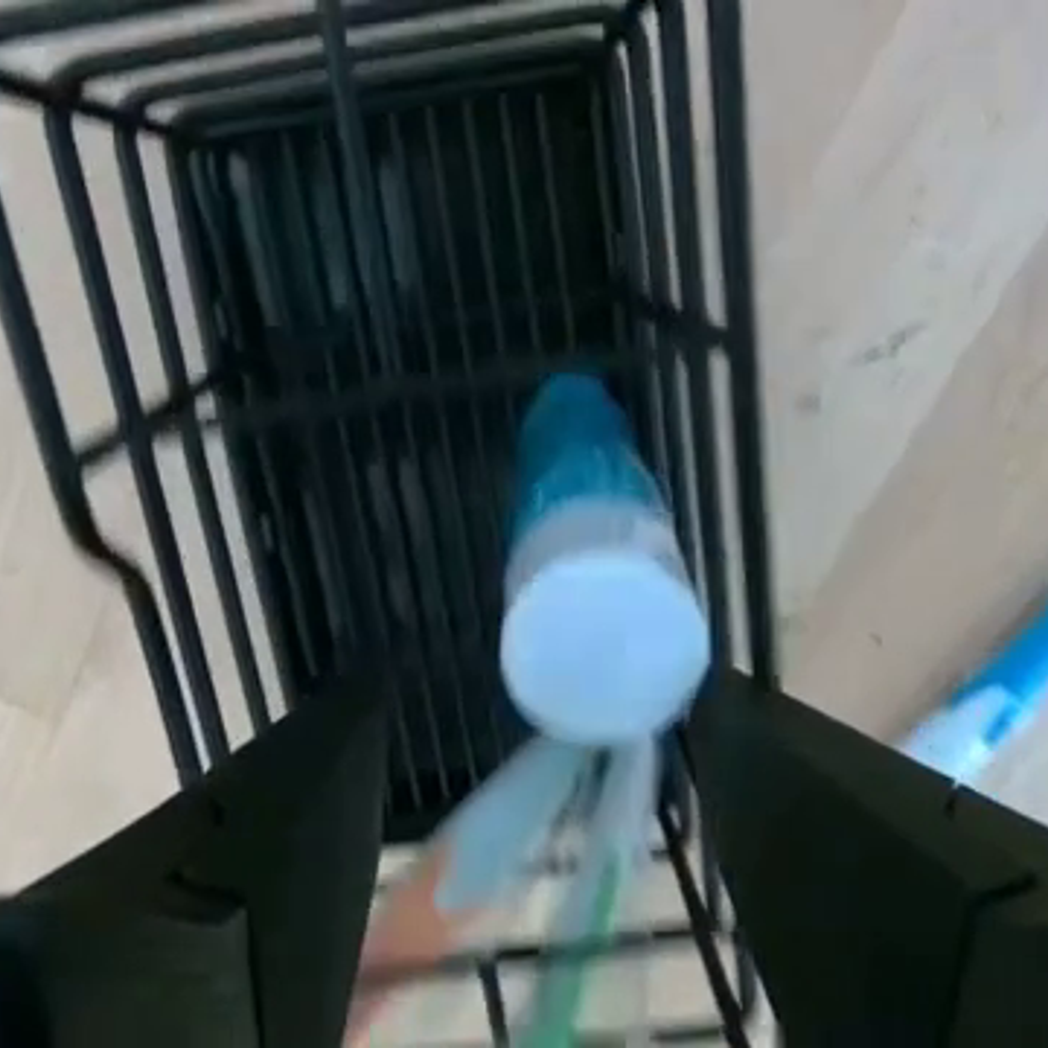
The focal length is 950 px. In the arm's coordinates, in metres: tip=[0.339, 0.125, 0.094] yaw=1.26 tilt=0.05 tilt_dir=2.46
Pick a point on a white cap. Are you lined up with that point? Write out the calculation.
White cap: pixel (604, 644)
Where the gripper would land: (493, 505)
Offset right in the picture ~ 0.005 m
Offset up in the picture ~ 0.014 m (measured parallel to the ground, though from here the point appears below the landing spot)
Picture right, in the arm's axes = (cos(yaw), sin(yaw)) = (cos(1.26), sin(1.26)) = (0.306, 0.952)
Picture up, in the arm's axes = (-sin(yaw), cos(yaw)) = (-0.952, 0.306)
Move = offset right * picture right + offset up * picture up = 0.005 * (0.306, 0.952) + 0.014 * (-0.952, 0.306) = (-0.012, 0.009) m
Target = tip + move = (0.339, 0.125) + (-0.012, 0.009) = (0.327, 0.134) m
Length of the move = sqrt((-0.012)**2 + 0.009**2) = 0.015 m
Lined up (within 0.02 m)? 0.015 < 0.02, so yes
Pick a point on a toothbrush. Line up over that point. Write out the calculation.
Toothbrush: pixel (959, 737)
Where the gripper would land: (493, 505)
Offset right in the picture ~ 0.102 m
Offset up in the picture ~ -0.052 m
Picture right, in the arm's axes = (cos(yaw), sin(yaw)) = (cos(1.26), sin(1.26)) = (0.306, 0.952)
Picture up, in the arm's axes = (-sin(yaw), cos(yaw)) = (-0.952, 0.306)
Move = offset right * picture right + offset up * picture up = 0.102 * (0.306, 0.952) + (-0.052) * (-0.952, 0.306) = (0.081, 0.081) m
Target = tip + move = (0.339, 0.125) + (0.081, 0.081) = (0.420, 0.206) m
Length of the move = sqrt(0.081**2 + 0.081**2) = 0.115 m
Lined up to begin with (within 0.02 m)? 0.115 >= 0.02, so no
